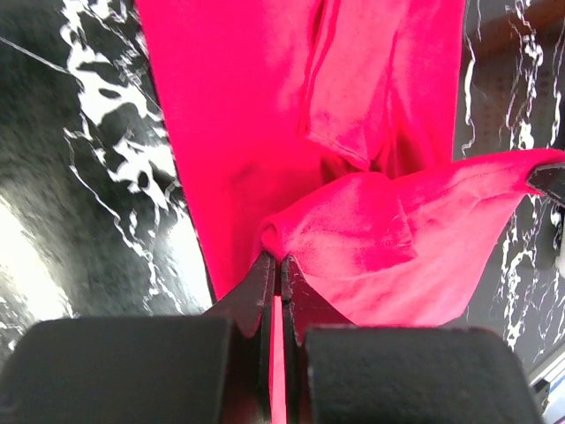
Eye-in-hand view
The distance between the lens and the spot at (245,44) is 18 centimeters.
The photo places the spot at (177,117) at a depth of 17 centimeters.
Of the spot at (412,104) and the spot at (551,352), the camera is farther from the spot at (551,352).
The range from the camera to the spot at (248,316) is 8 centimeters.
Checking the spot at (408,403) against the spot at (311,185), the one with less depth is the spot at (408,403).
The spot at (412,104) and the spot at (248,316) are 21 centimeters apart.
